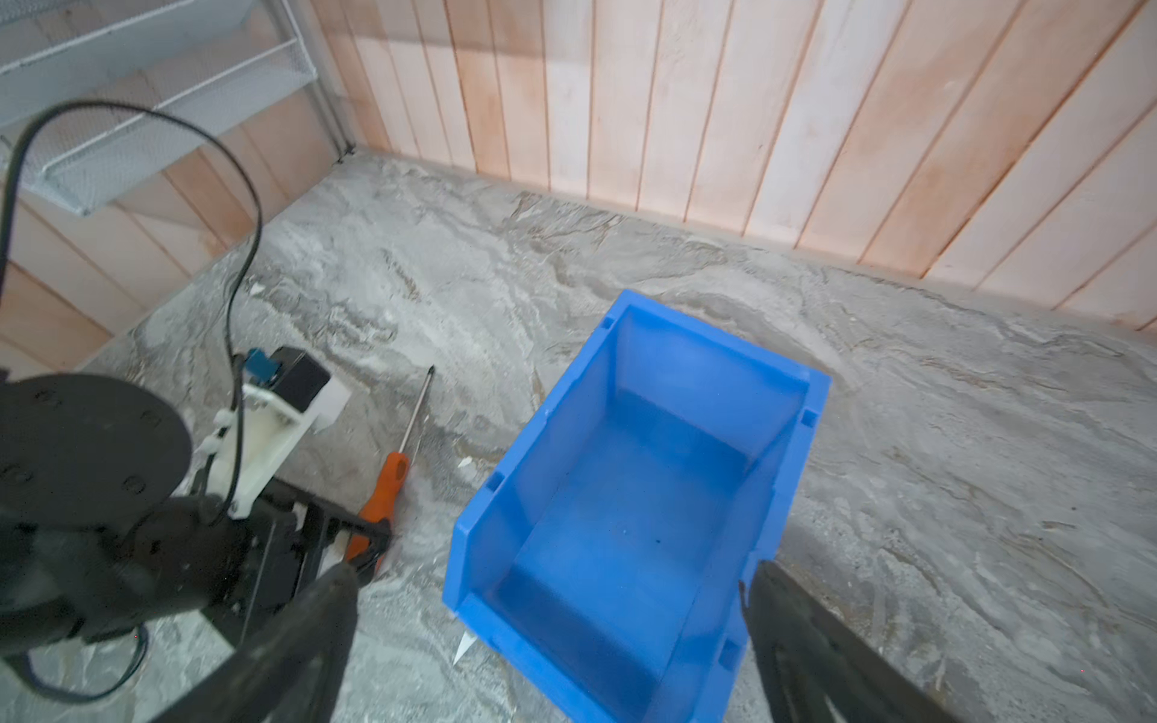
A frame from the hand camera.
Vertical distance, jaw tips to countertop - 9.4 inches
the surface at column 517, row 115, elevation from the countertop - 3.1 inches
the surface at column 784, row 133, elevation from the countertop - 4.1 inches
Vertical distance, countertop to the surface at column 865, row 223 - 1.1 inches
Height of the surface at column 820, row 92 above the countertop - 5.7 inches
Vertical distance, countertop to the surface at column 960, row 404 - 0.0 inches
